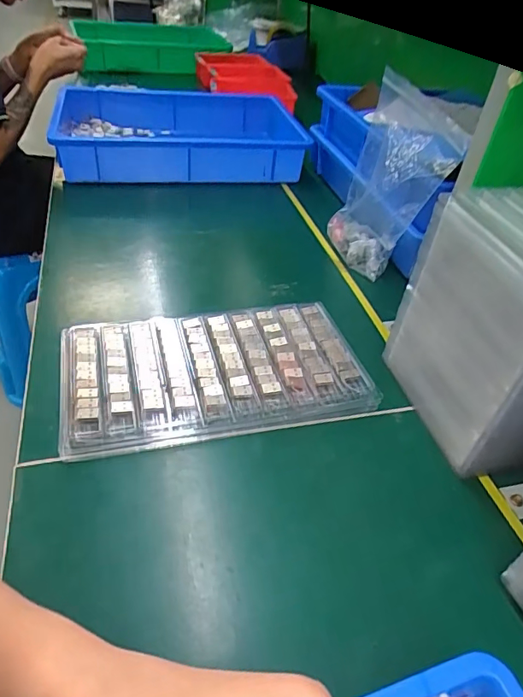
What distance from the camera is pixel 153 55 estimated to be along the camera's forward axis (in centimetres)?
139.1

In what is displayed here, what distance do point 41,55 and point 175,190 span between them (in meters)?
0.547

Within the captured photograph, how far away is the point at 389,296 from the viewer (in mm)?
632

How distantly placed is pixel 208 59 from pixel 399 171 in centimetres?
91.5

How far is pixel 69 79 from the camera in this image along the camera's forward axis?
1.040m

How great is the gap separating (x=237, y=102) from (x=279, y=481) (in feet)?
2.845

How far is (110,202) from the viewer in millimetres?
782

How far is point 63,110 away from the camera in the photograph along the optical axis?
0.945 m

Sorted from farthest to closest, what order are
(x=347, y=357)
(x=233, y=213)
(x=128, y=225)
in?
1. (x=233, y=213)
2. (x=128, y=225)
3. (x=347, y=357)

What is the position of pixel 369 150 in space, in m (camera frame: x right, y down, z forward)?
(0.146, -0.268, 0.654)

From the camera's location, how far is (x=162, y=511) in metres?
0.380

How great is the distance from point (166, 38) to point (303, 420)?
47.97 inches

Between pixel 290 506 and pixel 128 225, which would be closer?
pixel 290 506

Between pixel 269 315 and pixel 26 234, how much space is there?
33.58 inches

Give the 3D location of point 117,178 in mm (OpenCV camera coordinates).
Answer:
(-249, -294, 835)

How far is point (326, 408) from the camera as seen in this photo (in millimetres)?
463

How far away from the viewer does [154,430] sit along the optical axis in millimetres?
420

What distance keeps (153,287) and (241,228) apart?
0.213m

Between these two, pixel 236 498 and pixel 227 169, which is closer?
pixel 236 498

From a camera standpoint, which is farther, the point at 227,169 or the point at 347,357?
the point at 227,169

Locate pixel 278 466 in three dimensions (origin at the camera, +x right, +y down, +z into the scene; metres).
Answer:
(0.014, 0.103, 0.419)

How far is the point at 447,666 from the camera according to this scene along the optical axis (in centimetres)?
26.5

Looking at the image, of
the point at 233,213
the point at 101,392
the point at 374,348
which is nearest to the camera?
the point at 101,392
